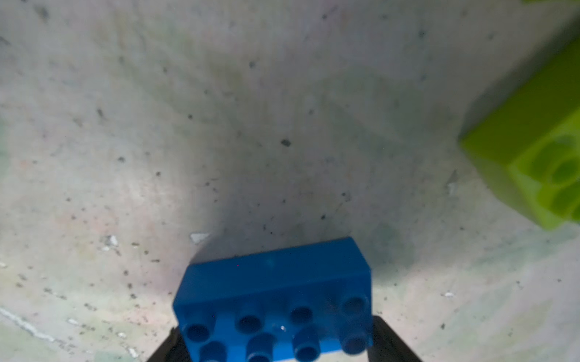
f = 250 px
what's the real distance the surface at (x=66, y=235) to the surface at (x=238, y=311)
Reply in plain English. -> That's roughly 6.5 cm.
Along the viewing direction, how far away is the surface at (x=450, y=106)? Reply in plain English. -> 7.9 cm.
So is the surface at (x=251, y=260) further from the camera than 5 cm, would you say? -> Yes
